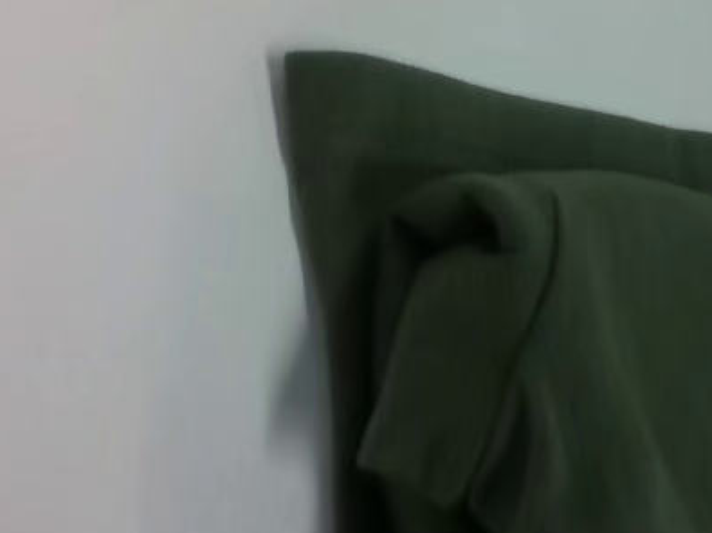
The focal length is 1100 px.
Relative to the camera, the sleeve seen at column 453, row 355 sits at a depth of 17 centimeters.
From the viewpoint of this photo, the spot at column 264, row 305 is 19 centimeters away.
From the viewpoint of this photo, the spot at column 255, row 343 is 18 centimeters away.
The depth of the spot at column 628, row 8 is 25 centimeters.
